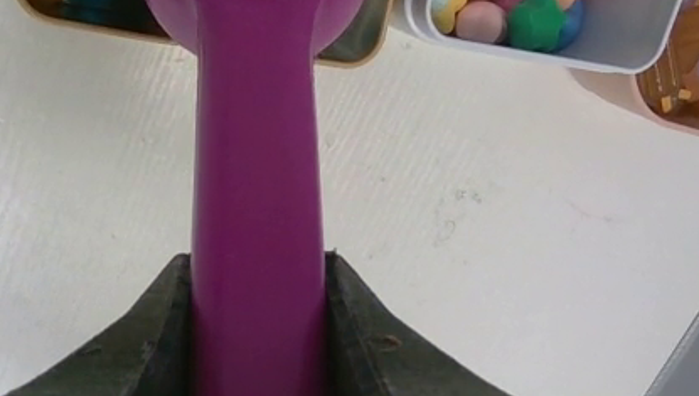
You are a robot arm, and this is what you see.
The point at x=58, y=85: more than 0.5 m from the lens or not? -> No
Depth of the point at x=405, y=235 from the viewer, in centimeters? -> 32.9 cm
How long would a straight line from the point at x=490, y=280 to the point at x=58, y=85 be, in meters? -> 0.218 m
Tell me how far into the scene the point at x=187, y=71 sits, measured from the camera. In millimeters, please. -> 264 mm
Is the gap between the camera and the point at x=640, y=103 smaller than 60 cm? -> Yes
